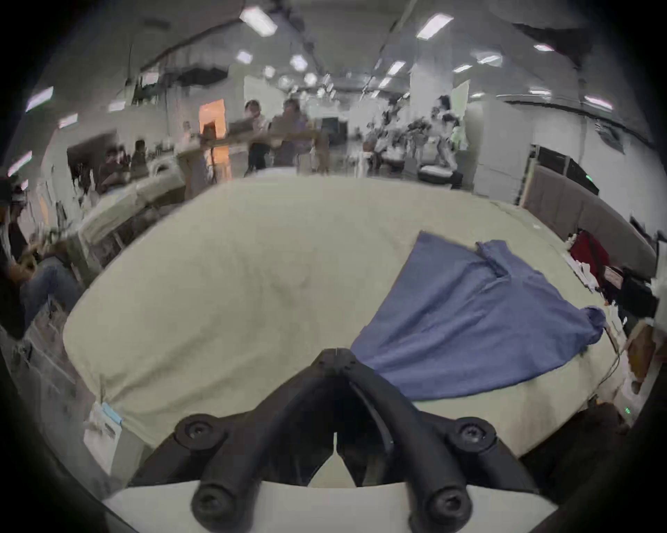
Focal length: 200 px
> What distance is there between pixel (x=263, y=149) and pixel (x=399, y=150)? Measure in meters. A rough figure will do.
2.7 m
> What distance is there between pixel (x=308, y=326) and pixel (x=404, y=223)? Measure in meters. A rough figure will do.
0.4 m
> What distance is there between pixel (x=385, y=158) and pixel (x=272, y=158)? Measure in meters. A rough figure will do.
2.0 m
